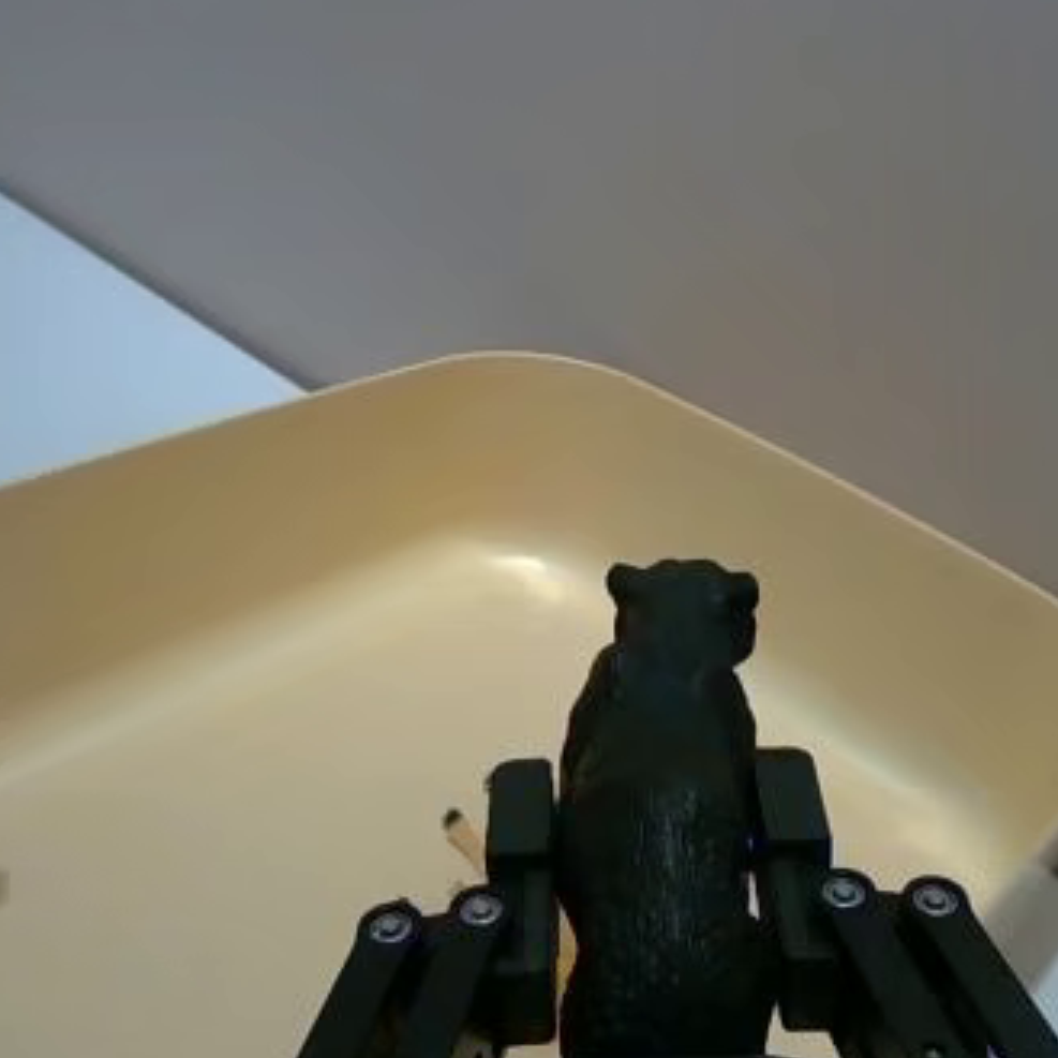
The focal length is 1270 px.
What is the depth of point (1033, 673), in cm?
34.9
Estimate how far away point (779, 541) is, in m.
0.393
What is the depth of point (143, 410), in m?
0.514
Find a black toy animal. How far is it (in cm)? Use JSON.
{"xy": [673, 979], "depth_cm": 14.2}
